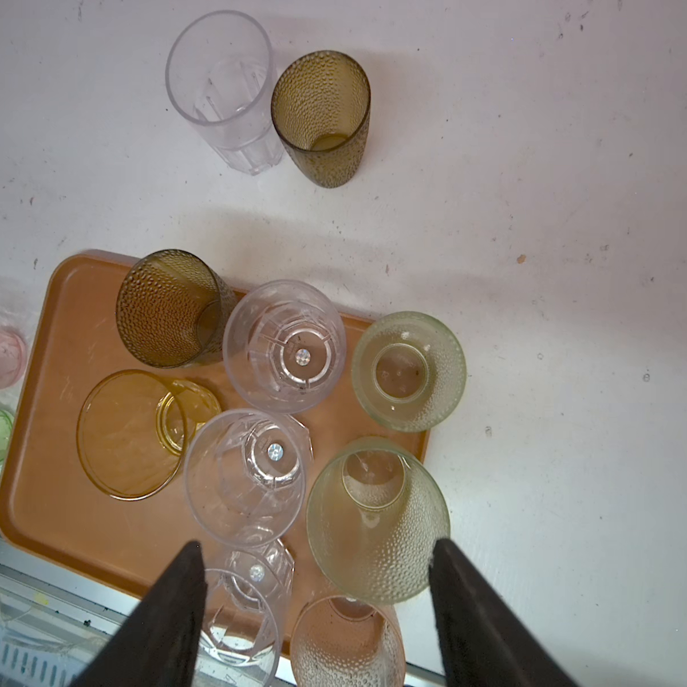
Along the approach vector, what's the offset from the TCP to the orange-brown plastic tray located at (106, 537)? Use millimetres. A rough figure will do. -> approximately 185mm
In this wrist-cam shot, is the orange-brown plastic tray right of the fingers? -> no
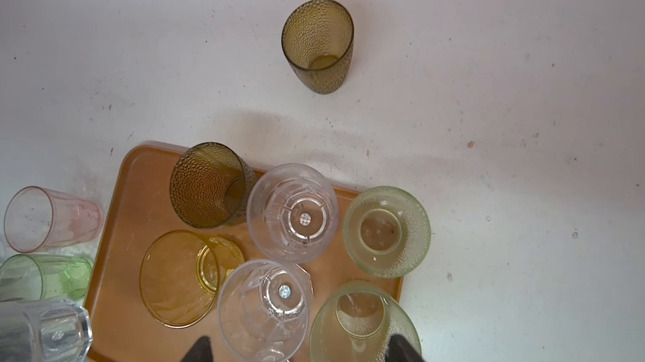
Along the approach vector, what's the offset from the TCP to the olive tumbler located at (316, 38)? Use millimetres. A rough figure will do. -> approximately 314mm
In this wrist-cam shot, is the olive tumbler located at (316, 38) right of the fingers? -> yes
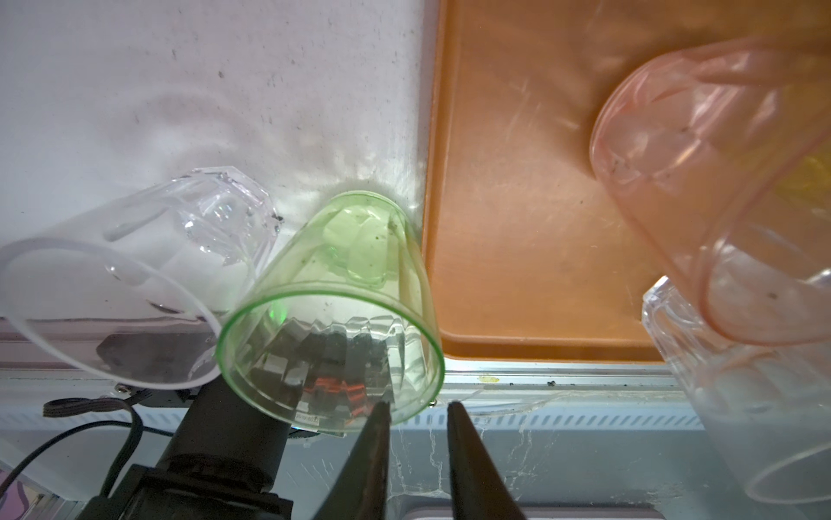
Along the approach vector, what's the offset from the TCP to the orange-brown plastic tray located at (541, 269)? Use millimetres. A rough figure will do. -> approximately 86mm
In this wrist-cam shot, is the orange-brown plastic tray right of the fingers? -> yes
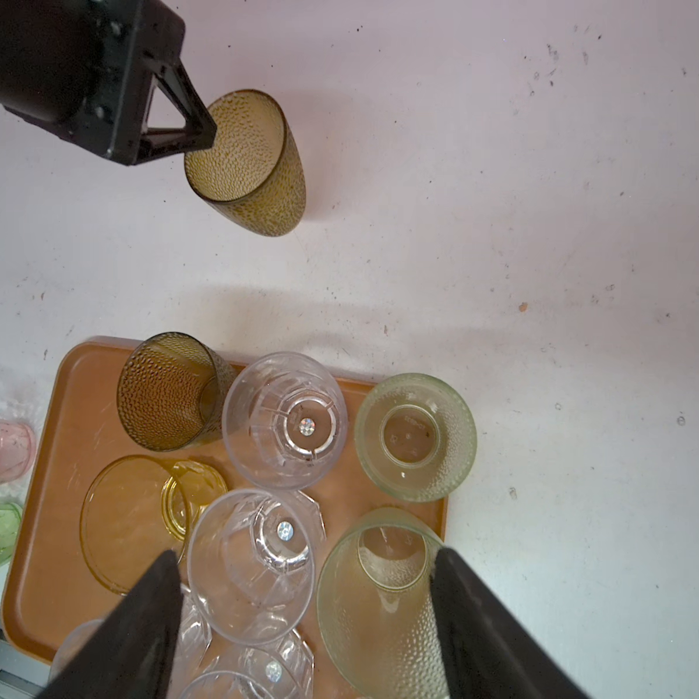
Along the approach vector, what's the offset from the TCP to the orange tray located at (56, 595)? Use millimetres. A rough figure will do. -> approximately 170mm
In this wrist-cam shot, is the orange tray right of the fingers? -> no
